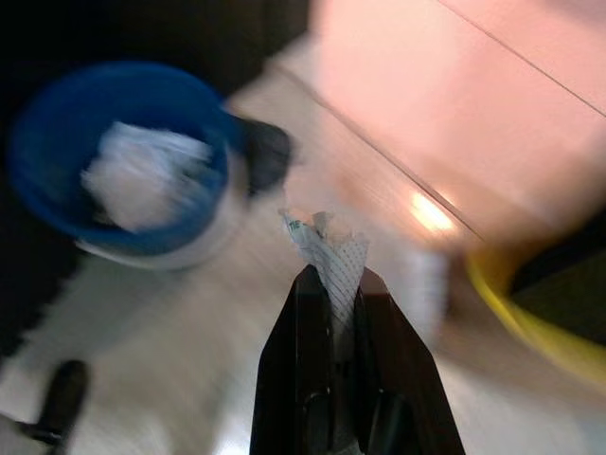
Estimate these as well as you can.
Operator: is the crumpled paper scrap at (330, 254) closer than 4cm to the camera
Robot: no
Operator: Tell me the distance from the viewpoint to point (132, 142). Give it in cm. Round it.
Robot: 67
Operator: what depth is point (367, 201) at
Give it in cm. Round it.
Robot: 85
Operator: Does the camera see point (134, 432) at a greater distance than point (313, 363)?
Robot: yes
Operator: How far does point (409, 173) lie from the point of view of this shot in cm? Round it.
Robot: 90
